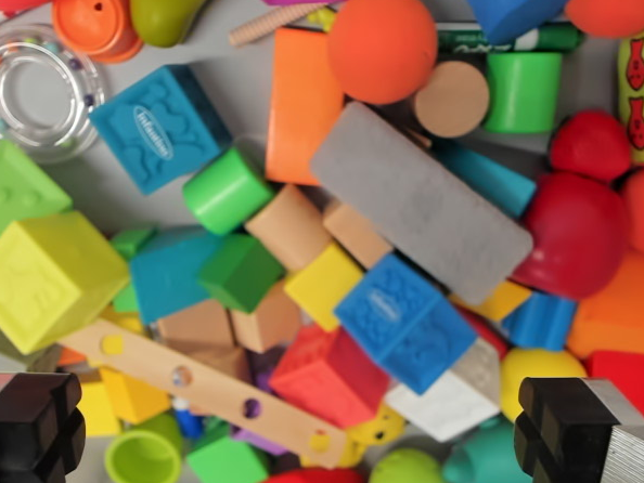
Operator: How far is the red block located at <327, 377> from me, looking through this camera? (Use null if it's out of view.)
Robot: ~34.3 cm
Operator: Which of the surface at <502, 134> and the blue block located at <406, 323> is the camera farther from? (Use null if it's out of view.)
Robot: the surface at <502, 134>
